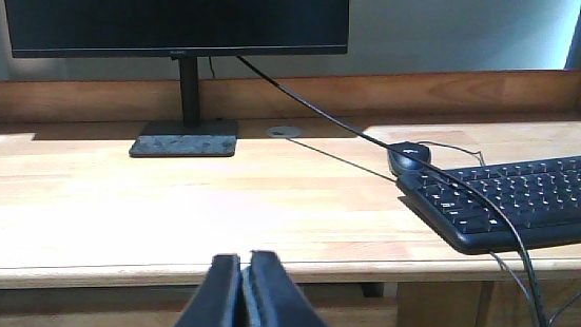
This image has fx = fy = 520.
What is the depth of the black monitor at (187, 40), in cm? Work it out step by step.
True size: about 53.1 cm
Edge pixels: (11, 40), (347, 40)
Size in pixels = 347 - 11 = 336 px
Depth = focal length * true size / size in pixels = 520 * 53.1 / 336 = 82.2 cm
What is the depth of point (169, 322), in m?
0.59
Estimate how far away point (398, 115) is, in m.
1.02
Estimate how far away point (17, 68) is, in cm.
102.8
